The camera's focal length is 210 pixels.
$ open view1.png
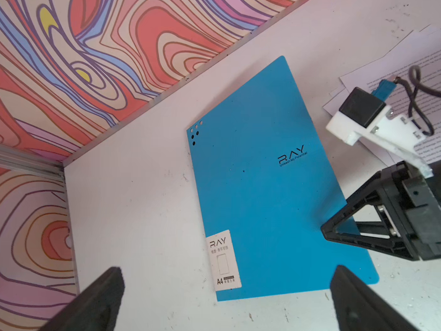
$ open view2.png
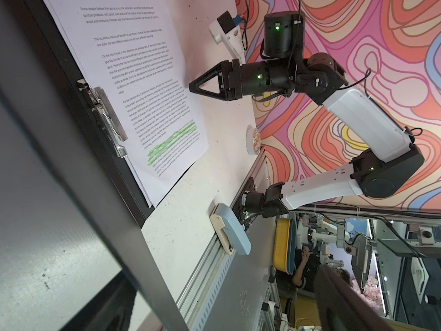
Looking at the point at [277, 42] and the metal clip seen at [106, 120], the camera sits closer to the metal clip seen at [106, 120].
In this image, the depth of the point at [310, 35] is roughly 66.7 cm.
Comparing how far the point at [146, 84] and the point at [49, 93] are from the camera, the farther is the point at [146, 84].
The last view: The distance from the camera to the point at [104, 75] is 27.8 cm.
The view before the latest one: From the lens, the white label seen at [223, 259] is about 37.0 cm away.
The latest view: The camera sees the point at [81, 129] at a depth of 25.3 cm.
